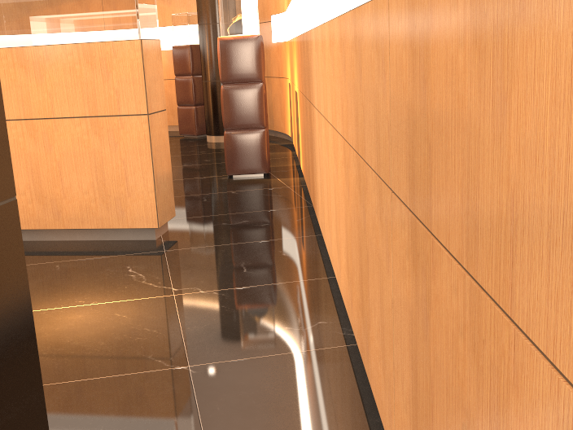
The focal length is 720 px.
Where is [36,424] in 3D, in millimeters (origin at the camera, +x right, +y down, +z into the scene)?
(-788, 660, 2243)

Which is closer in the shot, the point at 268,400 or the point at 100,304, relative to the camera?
the point at 268,400

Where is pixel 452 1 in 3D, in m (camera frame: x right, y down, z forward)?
(0.28, -0.36, 1.24)

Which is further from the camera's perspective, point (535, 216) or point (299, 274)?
point (299, 274)

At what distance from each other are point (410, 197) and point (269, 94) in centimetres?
997

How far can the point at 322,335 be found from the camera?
342cm

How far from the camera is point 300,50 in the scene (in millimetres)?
6457

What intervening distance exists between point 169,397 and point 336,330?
952 millimetres

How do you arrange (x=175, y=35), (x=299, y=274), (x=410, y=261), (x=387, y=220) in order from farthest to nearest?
1. (x=175, y=35)
2. (x=299, y=274)
3. (x=387, y=220)
4. (x=410, y=261)

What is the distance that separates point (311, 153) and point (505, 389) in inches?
184

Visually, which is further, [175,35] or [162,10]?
[162,10]

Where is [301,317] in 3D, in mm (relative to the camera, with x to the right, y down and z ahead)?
(76, 519, 3662)

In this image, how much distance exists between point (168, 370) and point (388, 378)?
1.25m

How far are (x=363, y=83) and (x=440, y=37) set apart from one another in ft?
3.58

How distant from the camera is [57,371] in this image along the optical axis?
3.14m

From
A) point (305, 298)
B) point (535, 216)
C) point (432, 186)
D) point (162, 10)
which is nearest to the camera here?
point (535, 216)

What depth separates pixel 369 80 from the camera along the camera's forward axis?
2.26 meters

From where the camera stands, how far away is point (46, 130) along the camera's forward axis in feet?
17.2

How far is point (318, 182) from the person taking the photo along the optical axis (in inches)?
195

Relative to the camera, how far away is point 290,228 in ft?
18.1

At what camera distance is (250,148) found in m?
7.78

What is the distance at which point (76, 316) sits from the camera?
383 cm

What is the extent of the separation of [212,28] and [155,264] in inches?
268
